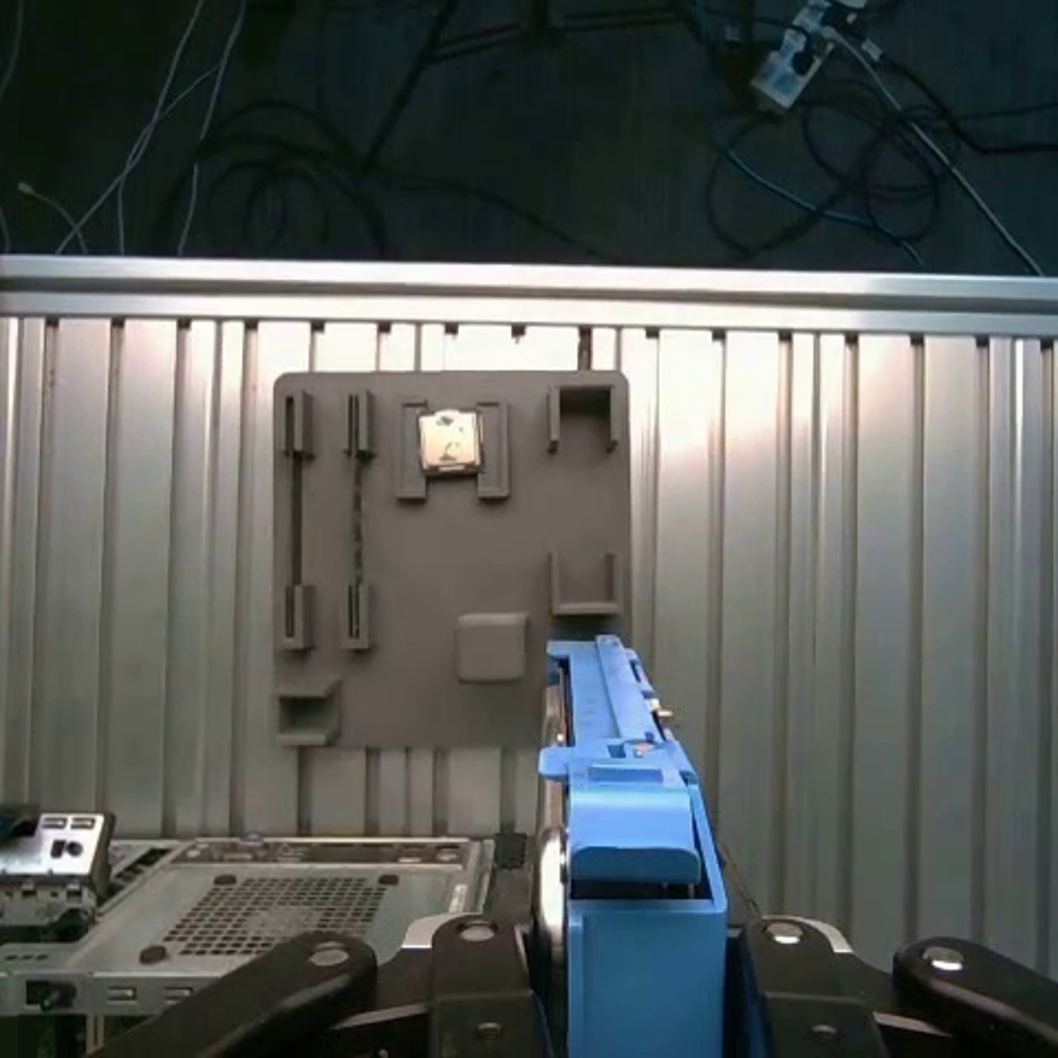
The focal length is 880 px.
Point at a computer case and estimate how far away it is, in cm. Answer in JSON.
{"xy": [219, 911], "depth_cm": 39.6}
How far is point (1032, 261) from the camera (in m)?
1.372
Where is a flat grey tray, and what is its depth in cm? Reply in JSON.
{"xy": [448, 554], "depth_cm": 50.6}
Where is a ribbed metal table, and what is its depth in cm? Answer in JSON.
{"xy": [942, 662], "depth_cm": 51.5}
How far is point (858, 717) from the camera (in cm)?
51.4
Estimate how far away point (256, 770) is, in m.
0.509
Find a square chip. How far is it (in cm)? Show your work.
Position in the image: (452, 439)
Endpoints: (449, 408), (449, 472)
Span in pixels = 472 - 408 = 64 px
Physical span ≈ 3.6 cm
Distance from the camera = focal length · physical span / span in pixels = 880 · 3.6 / 64 = 49.5 cm
